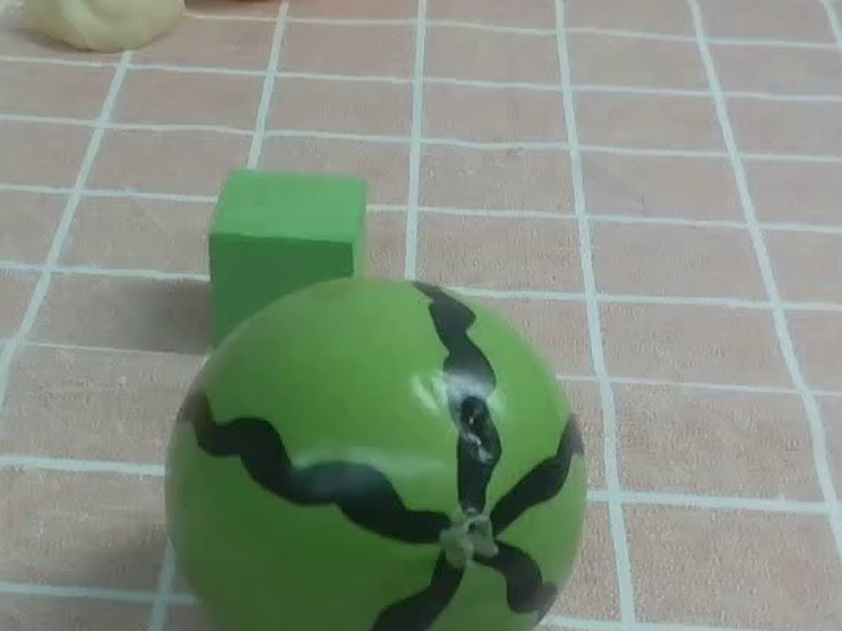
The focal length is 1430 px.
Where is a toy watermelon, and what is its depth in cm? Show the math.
Pixel: (377, 446)
Opposite edges: (166, 473), (582, 505)
Size in pixels = sqrt((582 - 166)^2 + (505 - 473)^2) = 417 px
Real size ≈ 7.4 cm
Depth = focal length * real size / size in pixels = 1430 * 7.4 / 417 = 25.4 cm
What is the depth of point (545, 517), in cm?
24.4
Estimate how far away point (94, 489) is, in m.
0.33
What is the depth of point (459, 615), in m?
0.24
